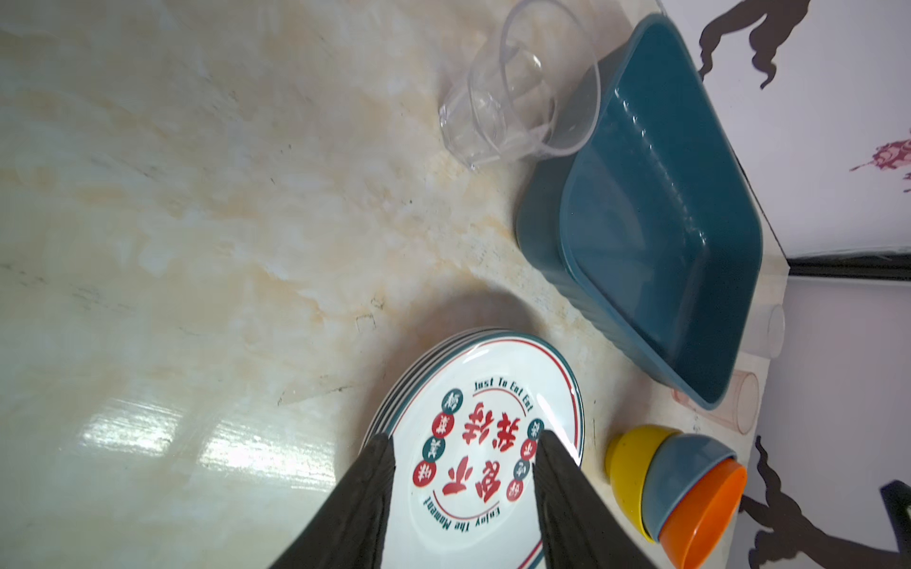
what in-plane offset gets the end effector aligned with the orange bowl located at column 694, row 528 in the wrist cam view
Measure in centimetres. Format: JSON Positive means right and up.

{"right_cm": 20.7, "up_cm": -22.3}

How far is the yellow bowl located at column 634, row 447 from the end of the gripper fingers in centimetres? Format: JSON

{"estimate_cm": 34.1}

The orange bowl located at column 694, row 528: still ahead of the fingertips after they advance 5 cm in the direction they face? Format: JSON

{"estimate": true}

